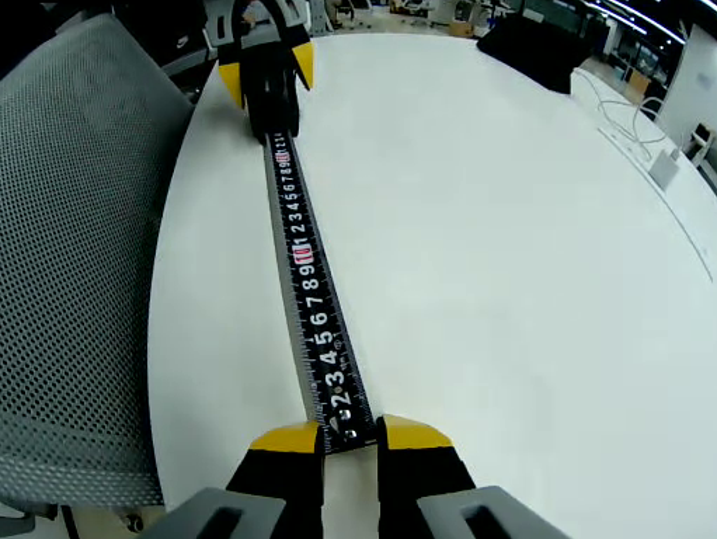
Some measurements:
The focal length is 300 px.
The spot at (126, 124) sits 19.6 centimetres from the camera.
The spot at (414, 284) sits 16.8 centimetres from the camera.
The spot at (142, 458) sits 10.6 centimetres from the camera.
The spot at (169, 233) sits 18.9 centimetres from the camera.
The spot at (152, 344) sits 14.3 centimetres from the camera.
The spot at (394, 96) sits 30.5 centimetres from the camera.
